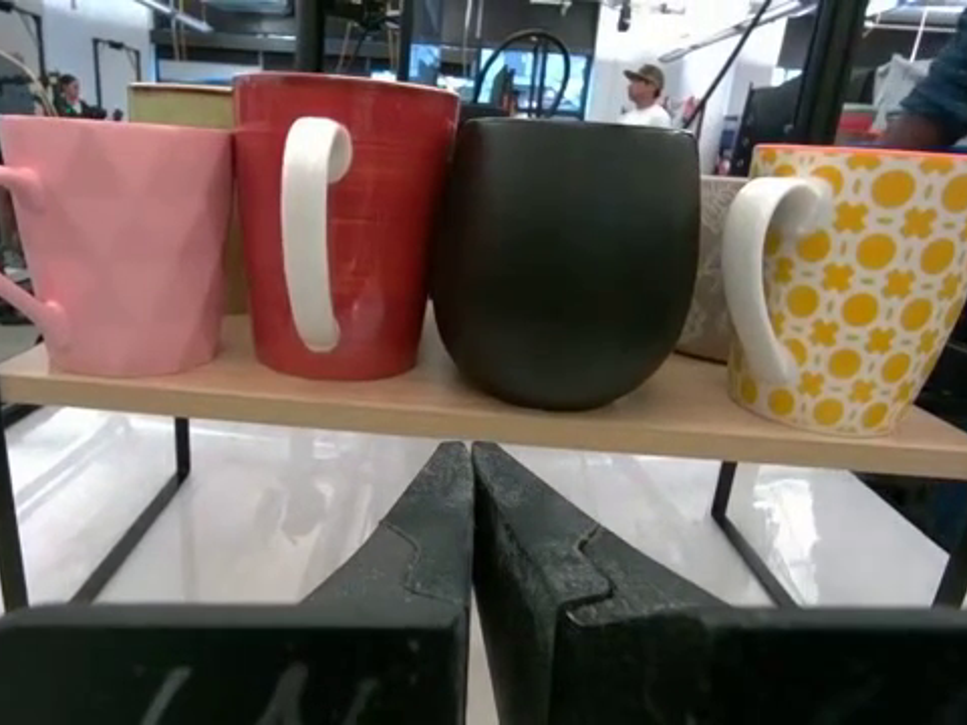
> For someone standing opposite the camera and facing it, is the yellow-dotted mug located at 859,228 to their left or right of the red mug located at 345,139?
left
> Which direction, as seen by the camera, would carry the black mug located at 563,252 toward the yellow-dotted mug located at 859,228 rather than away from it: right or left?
right
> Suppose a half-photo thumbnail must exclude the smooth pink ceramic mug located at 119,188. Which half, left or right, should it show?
right
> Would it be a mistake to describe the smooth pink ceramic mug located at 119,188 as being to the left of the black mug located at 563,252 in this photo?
no
